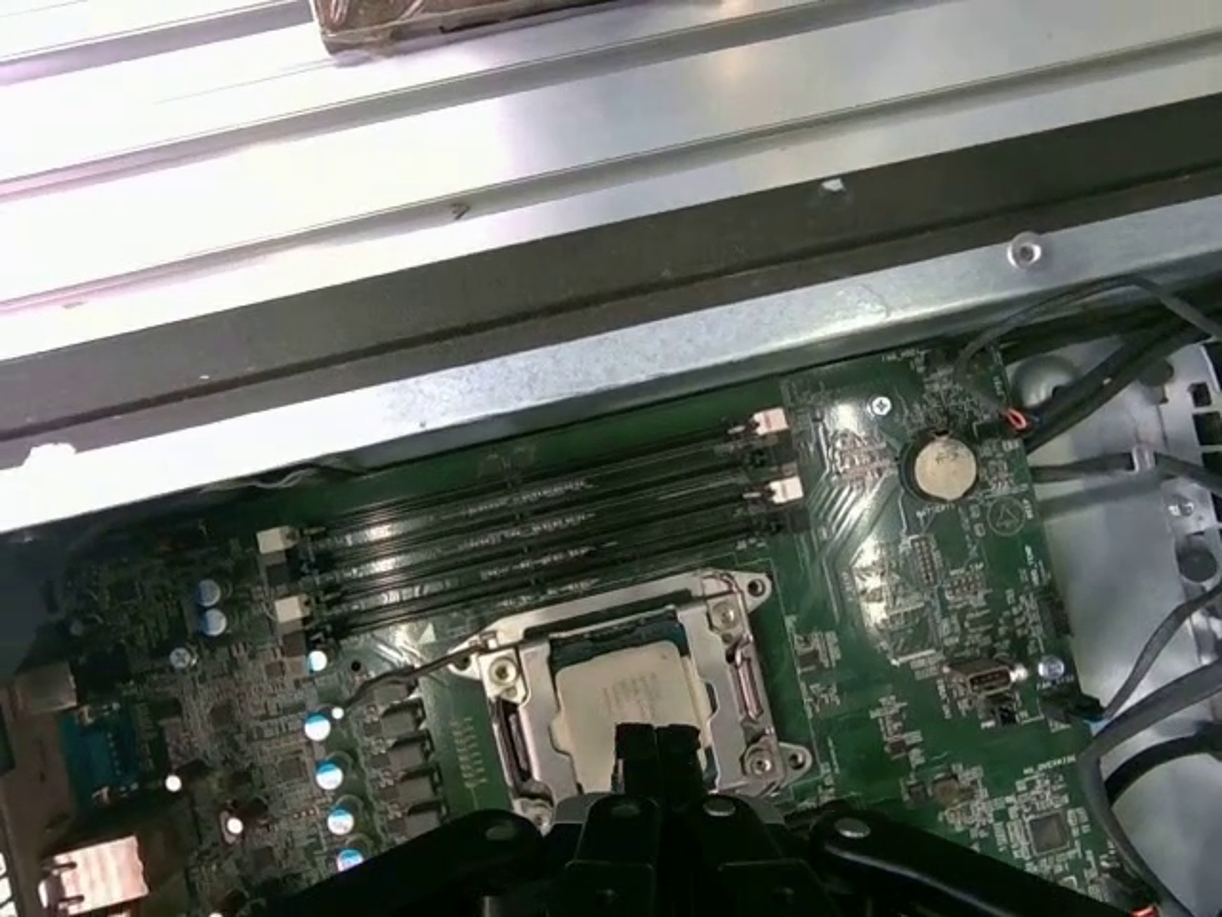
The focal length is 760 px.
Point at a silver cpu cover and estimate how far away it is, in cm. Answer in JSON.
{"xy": [659, 650], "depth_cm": 22.7}
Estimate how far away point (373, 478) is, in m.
0.232
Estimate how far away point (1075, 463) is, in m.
0.258
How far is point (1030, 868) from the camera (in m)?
0.241
